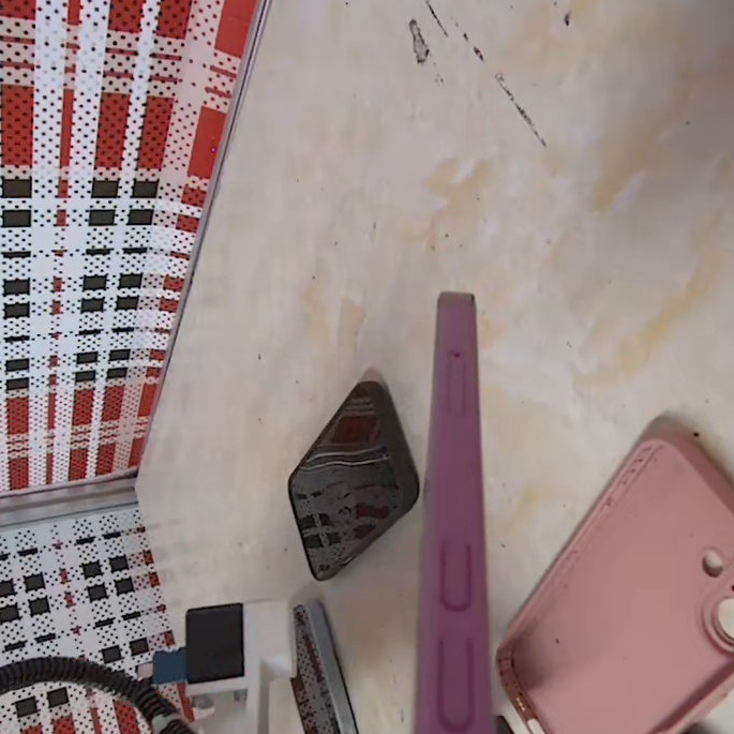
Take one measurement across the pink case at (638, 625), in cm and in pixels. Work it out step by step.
Physical span ≈ 7.9 cm
Endpoints: (566, 546), (713, 708)
Span in the image = √((713 - 566)² + (708 - 546)²) = 219 px
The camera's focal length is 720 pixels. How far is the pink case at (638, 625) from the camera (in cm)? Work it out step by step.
Distance = focal length × physical span / span in the image = 720 × 7.9 / 219 = 26.0 cm
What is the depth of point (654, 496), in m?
0.26
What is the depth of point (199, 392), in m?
0.67
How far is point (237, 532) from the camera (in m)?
0.64
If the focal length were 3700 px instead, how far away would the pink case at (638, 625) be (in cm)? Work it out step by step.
Distance = focal length × physical span / span in the image = 3700 × 7.9 / 219 = 133.5 cm
